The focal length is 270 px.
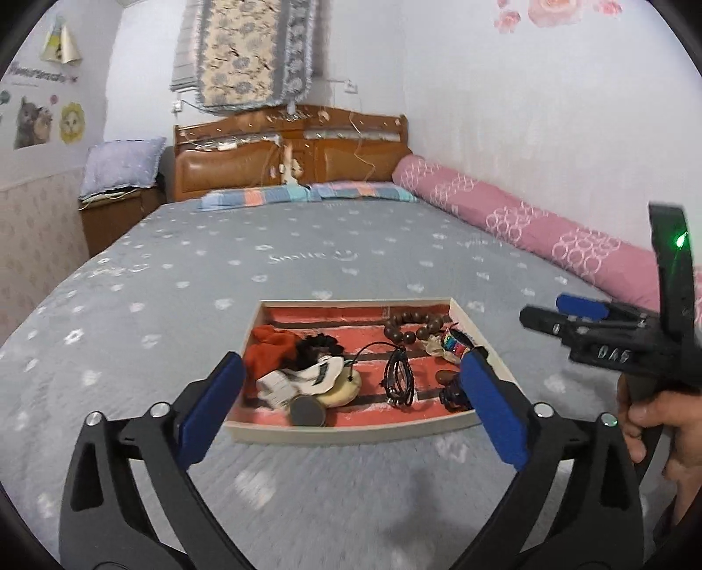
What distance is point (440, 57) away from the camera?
130.3cm

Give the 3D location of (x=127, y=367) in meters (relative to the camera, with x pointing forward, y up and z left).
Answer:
(0.280, -0.129, 0.327)

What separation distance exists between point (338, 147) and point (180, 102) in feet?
4.234

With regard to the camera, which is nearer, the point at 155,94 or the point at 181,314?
the point at 181,314

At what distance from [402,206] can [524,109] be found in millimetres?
846

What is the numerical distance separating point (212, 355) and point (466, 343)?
0.356m

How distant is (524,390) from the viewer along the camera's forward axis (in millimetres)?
292

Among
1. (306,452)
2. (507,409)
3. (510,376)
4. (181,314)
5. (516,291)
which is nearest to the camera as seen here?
(507,409)

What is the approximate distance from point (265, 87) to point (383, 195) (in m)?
1.163

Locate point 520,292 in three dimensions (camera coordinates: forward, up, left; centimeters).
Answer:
(54.5, -3.0, -39.8)

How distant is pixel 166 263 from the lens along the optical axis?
0.629 m

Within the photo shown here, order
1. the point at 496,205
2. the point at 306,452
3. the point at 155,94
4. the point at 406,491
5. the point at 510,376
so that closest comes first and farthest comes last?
1. the point at 406,491
2. the point at 306,452
3. the point at 510,376
4. the point at 496,205
5. the point at 155,94

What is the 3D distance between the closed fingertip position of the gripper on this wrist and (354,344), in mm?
262

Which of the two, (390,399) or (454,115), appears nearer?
(390,399)

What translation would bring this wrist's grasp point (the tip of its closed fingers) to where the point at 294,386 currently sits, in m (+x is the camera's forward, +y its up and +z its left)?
(0.137, -0.078, 0.059)

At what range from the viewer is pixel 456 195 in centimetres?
126.5

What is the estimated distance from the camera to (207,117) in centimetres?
150.7

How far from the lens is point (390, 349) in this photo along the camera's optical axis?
37.8cm

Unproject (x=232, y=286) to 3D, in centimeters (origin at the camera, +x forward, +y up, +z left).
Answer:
(53.5, -1.4, 24.8)

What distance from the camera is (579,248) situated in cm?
62.3

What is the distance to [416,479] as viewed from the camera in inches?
7.88

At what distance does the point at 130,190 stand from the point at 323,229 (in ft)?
4.573

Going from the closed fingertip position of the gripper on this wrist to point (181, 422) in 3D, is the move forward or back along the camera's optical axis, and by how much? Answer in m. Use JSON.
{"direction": "back", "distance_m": 0.069}

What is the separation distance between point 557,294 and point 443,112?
147.1 centimetres

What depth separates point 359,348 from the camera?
1.245 feet

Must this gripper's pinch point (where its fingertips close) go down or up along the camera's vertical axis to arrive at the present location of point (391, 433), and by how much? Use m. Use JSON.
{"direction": "down", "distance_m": 0.117}

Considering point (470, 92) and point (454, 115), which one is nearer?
point (470, 92)
